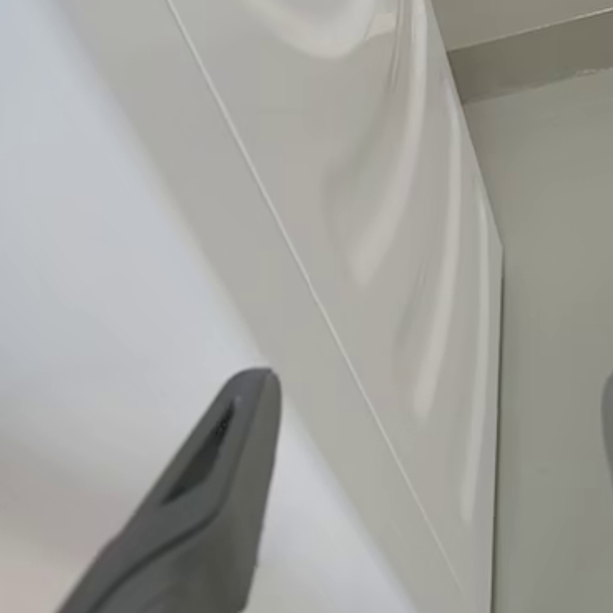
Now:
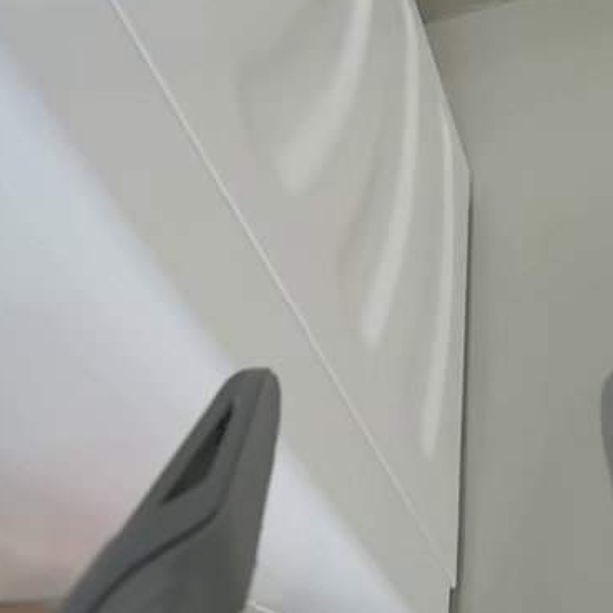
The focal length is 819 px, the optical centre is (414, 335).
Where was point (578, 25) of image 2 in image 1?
[607, 111]
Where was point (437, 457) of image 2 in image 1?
[474, 522]
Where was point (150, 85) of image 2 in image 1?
[259, 203]
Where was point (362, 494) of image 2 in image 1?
[413, 555]
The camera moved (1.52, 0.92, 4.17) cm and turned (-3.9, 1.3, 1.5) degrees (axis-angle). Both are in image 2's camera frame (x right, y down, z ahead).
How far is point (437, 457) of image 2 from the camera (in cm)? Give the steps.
Same point in image 1: (474, 522)
Lens distortion: small
Without the rotation = (474, 522) rotated by (3.9, -1.3, -1.5) degrees = (459, 463)
Shift in x = 459 - 437 = 22 px
Pixels from centre = 459 - 414 = 45 px
Depth = (focal length * move right - pixels from centre * move ahead) / shift = (819 * 1.52 - 45 * 4.17) / 22 = (1244.88 - 187.65) / 22 = 1057.23 / 22 = 48.1 cm
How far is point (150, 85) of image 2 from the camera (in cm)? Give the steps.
Same point in image 1: (259, 203)
Lens distortion: small
Without the rotation = (259, 203) rotated by (3.9, -1.3, -1.5) degrees = (233, 149)
Shift in x = 233 - 150 = 83 px
Pixels from centre = 233 - 414 = -181 px
Depth = (focal length * move right - pixels from centre * move ahead) / shift = (819 * 1.52 - (-181) * 4.17) / 83 = (1244.88 - (-754.77)) / 83 = 1999.65 / 83 = 24.1 cm
